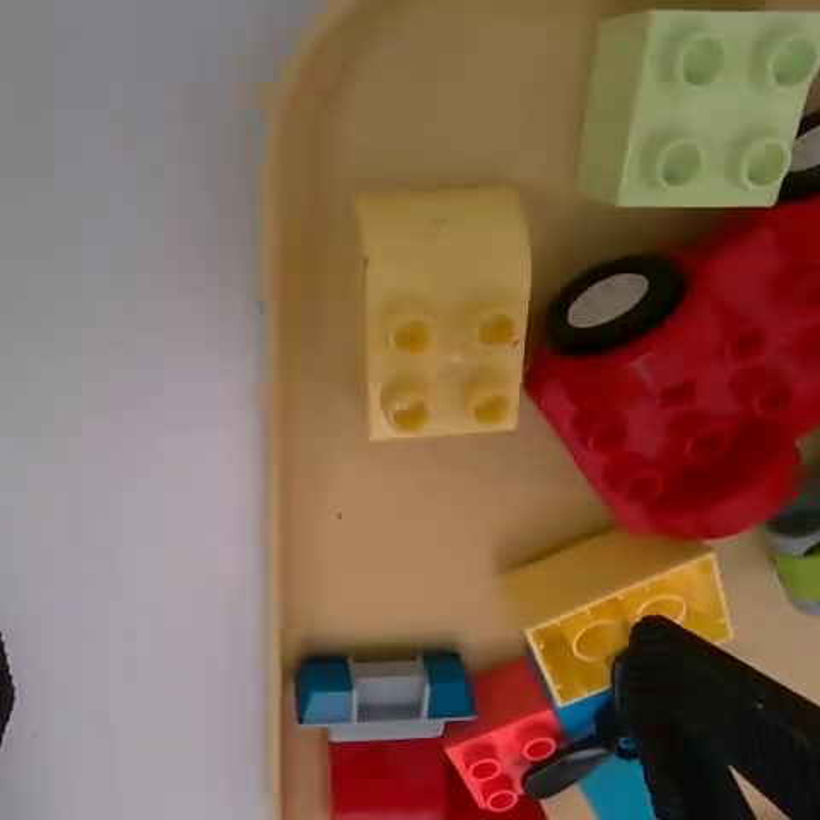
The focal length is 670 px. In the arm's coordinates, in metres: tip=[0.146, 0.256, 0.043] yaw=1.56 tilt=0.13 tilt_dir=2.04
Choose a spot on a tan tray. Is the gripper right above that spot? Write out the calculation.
Tan tray: at (279, 480)
Going straight down, the gripper lands at: (286, 461)
Offset right in the image ≈ -0.002 m
Offset up in the image ≈ -0.007 m
Image right, in the arm's axes = (cos(yaw), sin(yaw)) = (cos(1.56), sin(1.56)) = (0.011, 1.000)
Image up, in the arm's axes = (-sin(yaw), cos(yaw)) = (-1.000, 0.011)
Move = offset right × image right + offset up × image up = -0.002 × (0.011, 1.000) + (-0.007) × (-1.000, 0.011) = (0.007, -0.002) m
Goal = tip + move = (0.146, 0.256) + (0.007, -0.002) = (0.153, 0.254) m
Distance to move = √(0.007² + (-0.002)²) = 0.007 m
Lined up (within 0.02 m)? 0.007 < 0.02, so yes
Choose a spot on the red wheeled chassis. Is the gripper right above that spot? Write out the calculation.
Red wheeled chassis: at (779, 291)
Going straight down, the gripper lands at: (286, 461)
Offset right in the image ≈ 0.097 m
Offset up in the image ≈ 0.041 m
Image right, in the arm's axes = (cos(yaw), sin(yaw)) = (cos(1.56), sin(1.56)) = (0.011, 1.000)
Image up, in the arm's axes = (-sin(yaw), cos(yaw)) = (-1.000, 0.011)
Move = offset right × image right + offset up × image up = 0.097 × (0.011, 1.000) + 0.041 × (-1.000, 0.011) = (-0.040, 0.097) m
Goal = tip + move = (0.146, 0.256) + (-0.040, 0.097) = (0.106, 0.353) m
Distance to move = √((-0.040)² + 0.097²) = 0.105 m
Lined up (within 0.02 m)? 0.105 ≥ 0.02, so no
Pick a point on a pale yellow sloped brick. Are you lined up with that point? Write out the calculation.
Pale yellow sloped brick: at (446, 315)
Going straight down, the gripper lands at: (286, 461)
Offset right in the image ≈ 0.030 m
Offset up in the image ≈ 0.037 m
Image right, in the arm's axes = (cos(yaw), sin(yaw)) = (cos(1.56), sin(1.56)) = (0.011, 1.000)
Image up, in the arm's axes = (-sin(yaw), cos(yaw)) = (-1.000, 0.011)
Move = offset right × image right + offset up × image up = 0.030 × (0.011, 1.000) + 0.037 × (-1.000, 0.011) = (-0.037, 0.030) m
Goal = tip + move = (0.146, 0.256) + (-0.037, 0.030) = (0.109, 0.286) m
Distance to move = √((-0.037)² + 0.030²) = 0.048 m
Lined up (within 0.02 m)? 0.048 ≥ 0.02, so no
